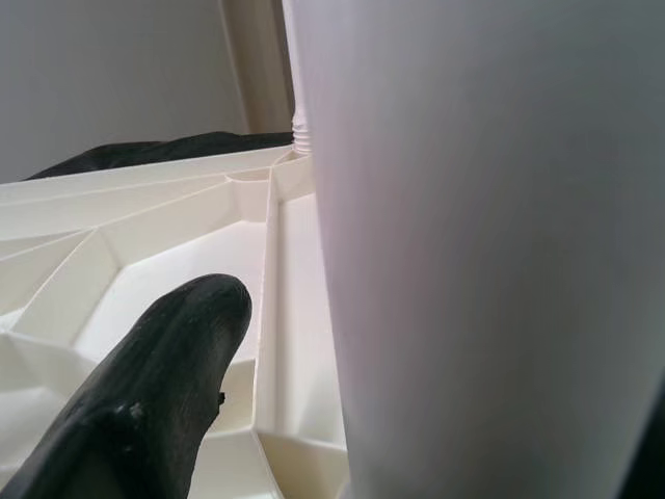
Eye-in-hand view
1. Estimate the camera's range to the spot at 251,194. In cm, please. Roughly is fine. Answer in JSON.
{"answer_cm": 32}
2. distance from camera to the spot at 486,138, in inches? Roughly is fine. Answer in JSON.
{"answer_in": 2}
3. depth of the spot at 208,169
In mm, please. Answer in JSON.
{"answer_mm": 360}
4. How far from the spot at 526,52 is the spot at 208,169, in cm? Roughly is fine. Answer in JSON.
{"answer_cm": 34}
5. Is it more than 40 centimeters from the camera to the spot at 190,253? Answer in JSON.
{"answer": false}
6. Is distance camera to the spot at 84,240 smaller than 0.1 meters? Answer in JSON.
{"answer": false}
